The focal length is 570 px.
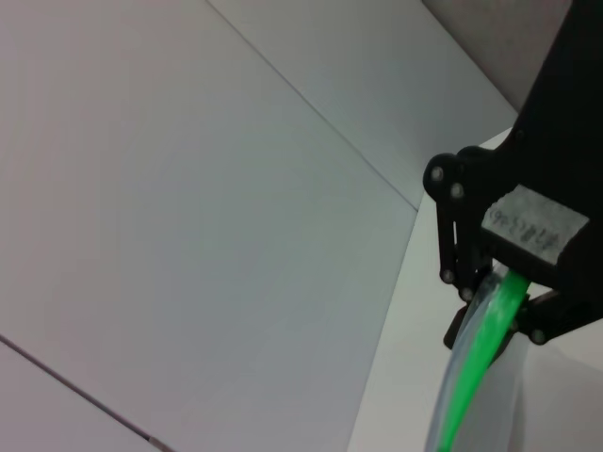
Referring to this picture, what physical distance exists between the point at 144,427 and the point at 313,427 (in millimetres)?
150

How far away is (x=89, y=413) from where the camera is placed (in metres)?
0.37

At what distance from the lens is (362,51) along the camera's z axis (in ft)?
2.00

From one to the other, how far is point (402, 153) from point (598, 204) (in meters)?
0.53

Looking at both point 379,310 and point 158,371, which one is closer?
point 158,371

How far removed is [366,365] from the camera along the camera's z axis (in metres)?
0.54

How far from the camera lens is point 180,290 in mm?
429

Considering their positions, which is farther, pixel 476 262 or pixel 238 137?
pixel 238 137

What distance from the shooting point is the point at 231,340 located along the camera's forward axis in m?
0.45

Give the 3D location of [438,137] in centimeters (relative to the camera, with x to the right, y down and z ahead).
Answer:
(16.6, -10.6, 66.7)

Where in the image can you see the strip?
[476,362]

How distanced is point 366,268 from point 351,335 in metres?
0.07

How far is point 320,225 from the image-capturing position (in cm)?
53.0

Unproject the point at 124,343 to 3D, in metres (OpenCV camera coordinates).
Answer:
(-0.117, 0.079, 0.397)

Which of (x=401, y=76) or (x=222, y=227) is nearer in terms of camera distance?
(x=222, y=227)

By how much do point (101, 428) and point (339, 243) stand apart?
263 millimetres

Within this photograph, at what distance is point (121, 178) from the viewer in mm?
418

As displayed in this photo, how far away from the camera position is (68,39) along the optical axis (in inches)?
16.29
